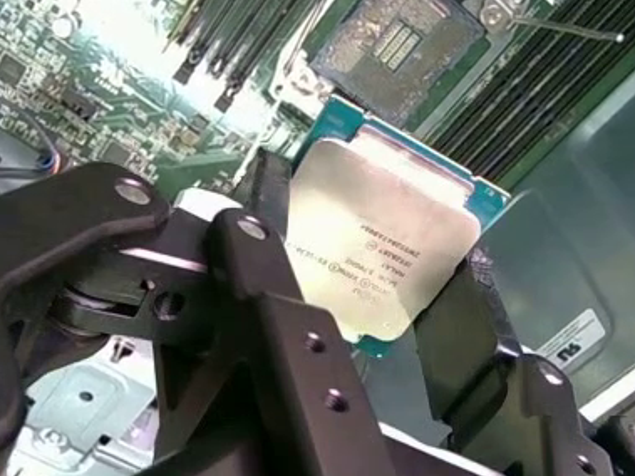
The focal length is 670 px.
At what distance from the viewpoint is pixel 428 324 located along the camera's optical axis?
0.152 meters

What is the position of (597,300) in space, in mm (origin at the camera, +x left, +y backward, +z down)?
(-102, -240, 23)

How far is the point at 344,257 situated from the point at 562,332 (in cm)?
13.3

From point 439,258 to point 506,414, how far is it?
0.043 meters

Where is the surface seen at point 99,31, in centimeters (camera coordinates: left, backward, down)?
(9.5, -29.3, -9.0)

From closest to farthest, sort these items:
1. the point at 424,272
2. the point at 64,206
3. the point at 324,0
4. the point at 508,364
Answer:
the point at 64,206
the point at 508,364
the point at 424,272
the point at 324,0

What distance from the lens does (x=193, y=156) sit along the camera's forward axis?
32.2cm

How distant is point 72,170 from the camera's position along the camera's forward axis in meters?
0.104

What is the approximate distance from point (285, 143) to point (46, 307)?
0.754ft

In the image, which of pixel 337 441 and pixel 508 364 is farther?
pixel 508 364

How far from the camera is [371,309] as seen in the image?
152 mm

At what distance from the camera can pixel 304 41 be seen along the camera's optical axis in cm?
29.2

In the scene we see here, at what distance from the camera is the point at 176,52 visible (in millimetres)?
297

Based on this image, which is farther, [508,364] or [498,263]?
[498,263]

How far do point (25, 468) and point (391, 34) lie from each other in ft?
0.870

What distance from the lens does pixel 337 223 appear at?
0.145m

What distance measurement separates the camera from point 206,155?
32.2 centimetres

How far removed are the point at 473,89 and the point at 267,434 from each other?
25.6 centimetres

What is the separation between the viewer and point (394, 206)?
0.143m

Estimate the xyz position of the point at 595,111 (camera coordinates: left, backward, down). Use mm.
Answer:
(-128, -309, -58)

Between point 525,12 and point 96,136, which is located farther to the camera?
point 96,136

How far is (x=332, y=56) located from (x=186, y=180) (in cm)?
9.4

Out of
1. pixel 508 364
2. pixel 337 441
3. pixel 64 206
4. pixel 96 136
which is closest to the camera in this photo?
pixel 337 441
